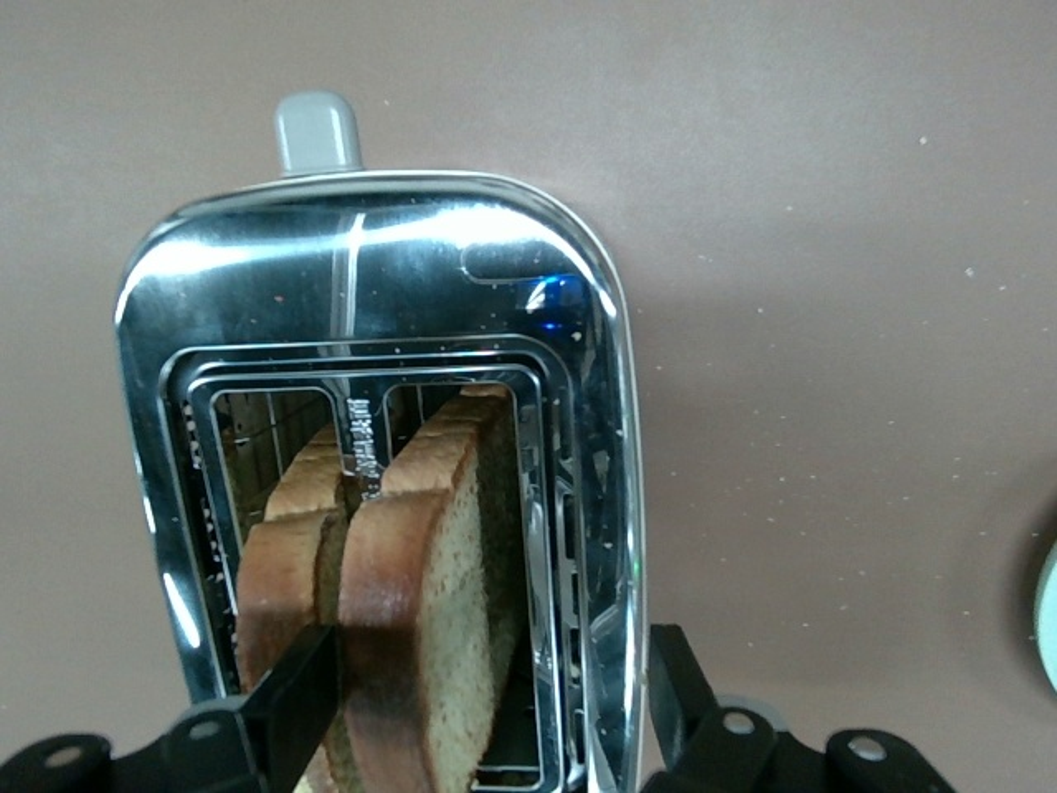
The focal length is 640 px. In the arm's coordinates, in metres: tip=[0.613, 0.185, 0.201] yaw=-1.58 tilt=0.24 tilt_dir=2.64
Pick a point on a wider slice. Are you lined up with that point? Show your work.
Wider slice: at (446, 562)
Where the gripper would land: (518, 551)
Error right in the image: about -0.012 m
Error up in the image: about 0.020 m
Image right, in the arm's axes = (cos(yaw), sin(yaw)) = (cos(-1.58), sin(-1.58)) = (-0.009, -1.000)
Image up, in the arm's axes = (-sin(yaw), cos(yaw)) = (1.000, -0.009)
Move = error right * image right + error up * image up = -0.012 * (-0.009, -1.000) + 0.020 * (1.000, -0.009) = (0.020, 0.012) m
Target = tip + move = (0.613, 0.185) + (0.020, 0.012) = (0.633, 0.197) m
Length of the move = sqrt(0.020^2 + 0.012^2) = 0.023 m
Lined up (within 0.02 m)? 0.023 >= 0.02, so no
